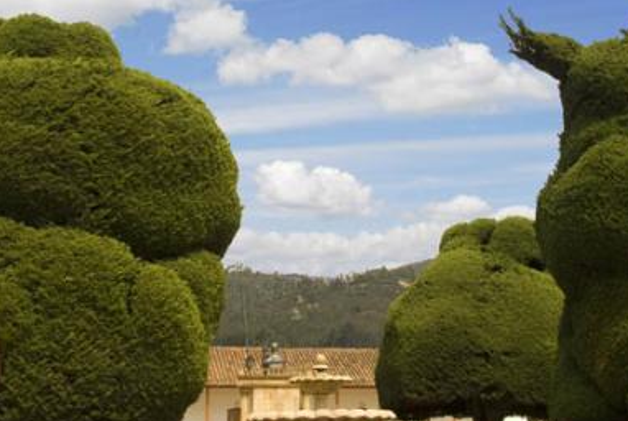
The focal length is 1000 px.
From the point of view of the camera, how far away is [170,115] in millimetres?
13858

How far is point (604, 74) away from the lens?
51.8ft

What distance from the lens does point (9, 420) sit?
12601 millimetres

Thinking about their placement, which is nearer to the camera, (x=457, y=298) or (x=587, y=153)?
(x=587, y=153)

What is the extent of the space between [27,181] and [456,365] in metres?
12.4

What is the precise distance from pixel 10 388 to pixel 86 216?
2.37m

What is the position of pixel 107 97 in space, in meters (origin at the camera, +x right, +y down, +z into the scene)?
(-2.81, -1.54, 13.59)

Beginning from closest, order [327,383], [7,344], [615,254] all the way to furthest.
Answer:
[7,344]
[615,254]
[327,383]

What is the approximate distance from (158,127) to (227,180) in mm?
1390

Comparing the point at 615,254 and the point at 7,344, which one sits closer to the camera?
the point at 7,344

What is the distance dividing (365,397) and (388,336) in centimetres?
1959

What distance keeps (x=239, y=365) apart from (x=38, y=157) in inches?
1291

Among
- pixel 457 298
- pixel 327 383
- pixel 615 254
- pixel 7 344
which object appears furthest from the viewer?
pixel 327 383

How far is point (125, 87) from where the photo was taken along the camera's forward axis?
13.8 metres

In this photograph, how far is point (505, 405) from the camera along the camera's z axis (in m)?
23.0

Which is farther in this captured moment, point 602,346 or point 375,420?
point 375,420

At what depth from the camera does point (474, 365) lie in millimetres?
22506

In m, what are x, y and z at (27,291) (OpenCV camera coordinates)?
(-3.60, 1.01, 12.70)

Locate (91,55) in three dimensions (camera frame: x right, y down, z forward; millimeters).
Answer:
(-3331, -2328, 14903)

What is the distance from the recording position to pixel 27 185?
42.9 ft

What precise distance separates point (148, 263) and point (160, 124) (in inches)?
75.2

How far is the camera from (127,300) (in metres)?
13.0

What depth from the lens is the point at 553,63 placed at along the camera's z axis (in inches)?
664
